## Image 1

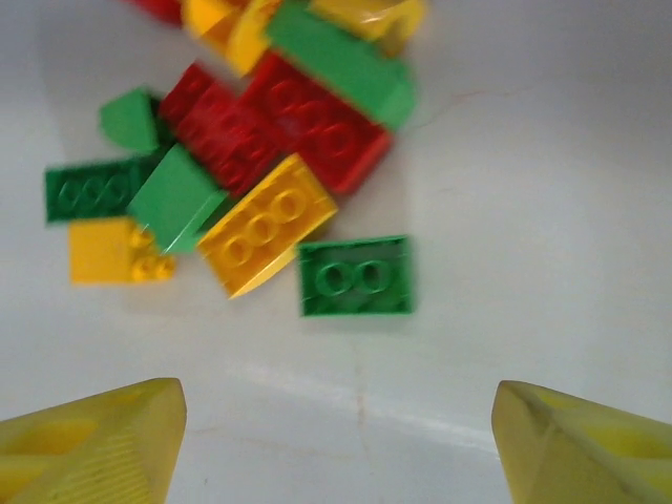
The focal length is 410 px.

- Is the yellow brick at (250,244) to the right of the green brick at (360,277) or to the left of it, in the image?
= left
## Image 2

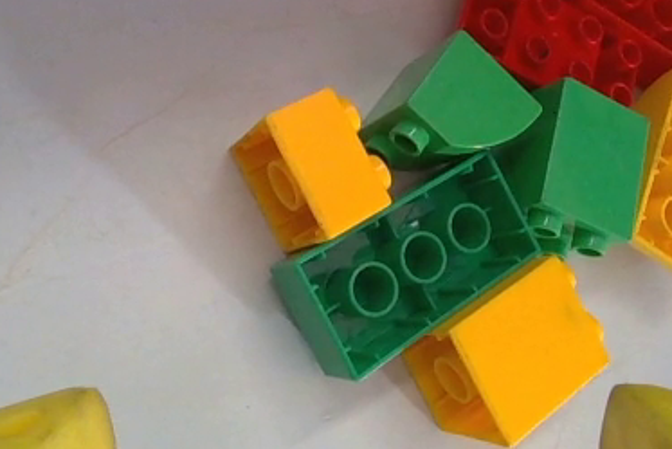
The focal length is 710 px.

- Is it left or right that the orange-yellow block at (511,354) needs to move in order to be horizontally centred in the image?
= left
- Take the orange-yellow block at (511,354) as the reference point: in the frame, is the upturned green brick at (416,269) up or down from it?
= up
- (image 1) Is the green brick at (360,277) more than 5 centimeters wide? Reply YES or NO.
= NO
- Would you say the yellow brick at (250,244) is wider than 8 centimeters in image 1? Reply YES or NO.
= NO
